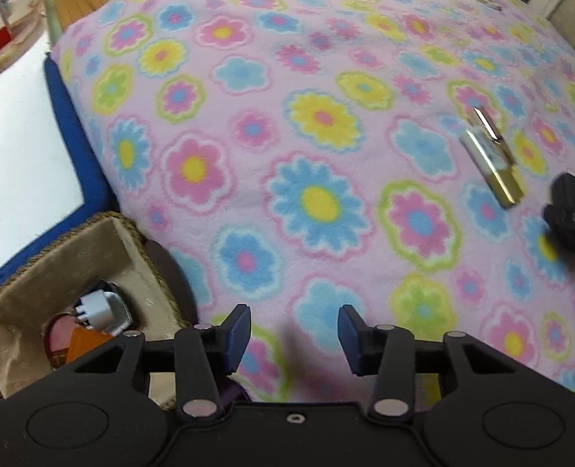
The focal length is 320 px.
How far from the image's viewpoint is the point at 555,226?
0.706ft

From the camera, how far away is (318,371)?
0.685 ft

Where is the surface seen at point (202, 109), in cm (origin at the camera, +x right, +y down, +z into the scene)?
(-7.3, -10.6, 25.8)

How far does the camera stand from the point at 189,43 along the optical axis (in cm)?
29.2

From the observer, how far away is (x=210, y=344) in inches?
4.23

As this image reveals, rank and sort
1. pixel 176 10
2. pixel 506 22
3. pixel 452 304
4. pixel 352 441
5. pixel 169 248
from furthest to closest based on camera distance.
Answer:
pixel 506 22 > pixel 176 10 > pixel 169 248 > pixel 452 304 > pixel 352 441

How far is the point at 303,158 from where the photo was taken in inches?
9.52

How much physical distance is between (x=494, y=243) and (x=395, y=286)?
105mm

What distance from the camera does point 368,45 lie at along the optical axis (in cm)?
31.3

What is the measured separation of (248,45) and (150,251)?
0.727ft

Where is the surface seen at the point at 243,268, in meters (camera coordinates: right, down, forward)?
(-0.032, 0.025, 0.231)

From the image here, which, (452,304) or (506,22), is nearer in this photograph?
(452,304)

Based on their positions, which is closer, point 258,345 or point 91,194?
point 258,345

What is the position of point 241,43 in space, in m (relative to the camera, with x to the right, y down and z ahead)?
(-0.048, -0.194, 0.289)

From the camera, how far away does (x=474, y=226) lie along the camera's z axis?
0.241 metres

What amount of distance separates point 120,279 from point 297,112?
0.269 m

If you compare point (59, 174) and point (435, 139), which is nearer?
point (435, 139)

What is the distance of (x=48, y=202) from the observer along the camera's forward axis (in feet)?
1.010

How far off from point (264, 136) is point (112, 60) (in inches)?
9.04

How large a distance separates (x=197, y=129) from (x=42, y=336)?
1.049ft

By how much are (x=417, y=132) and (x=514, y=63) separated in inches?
10.74

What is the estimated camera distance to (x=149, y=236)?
0.889 ft

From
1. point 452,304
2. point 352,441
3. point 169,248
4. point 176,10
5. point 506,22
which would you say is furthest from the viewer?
point 506,22
